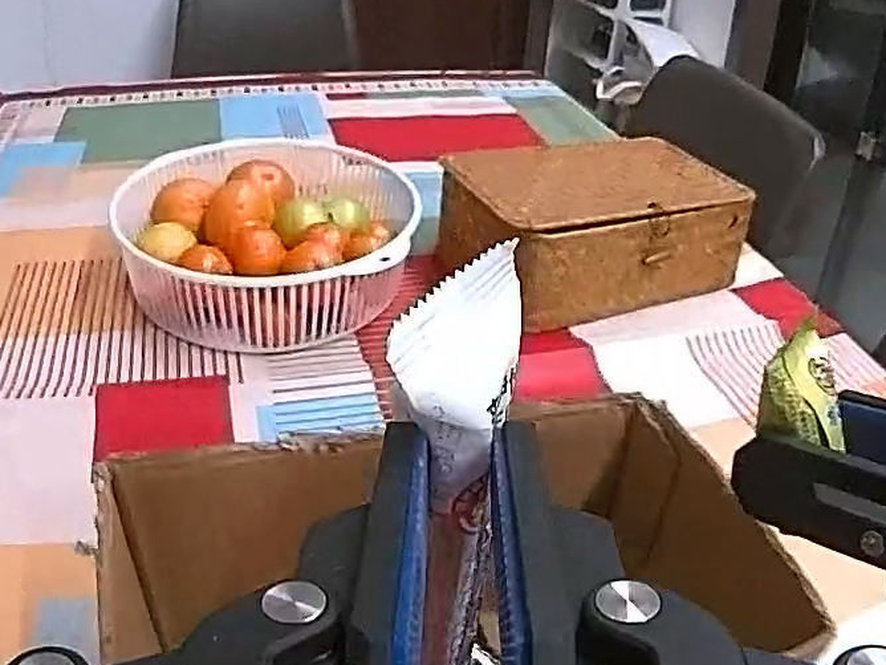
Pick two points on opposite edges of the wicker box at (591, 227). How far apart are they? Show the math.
Actual size ≈ 29.2 cm
Opposite edges: (434, 252), (755, 203)
Size in pixels = √((755 - 434)² + (252 - 203)²) = 325 px
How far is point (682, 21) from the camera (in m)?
2.225
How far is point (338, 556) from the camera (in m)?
0.086
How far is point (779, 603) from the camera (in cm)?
26.0
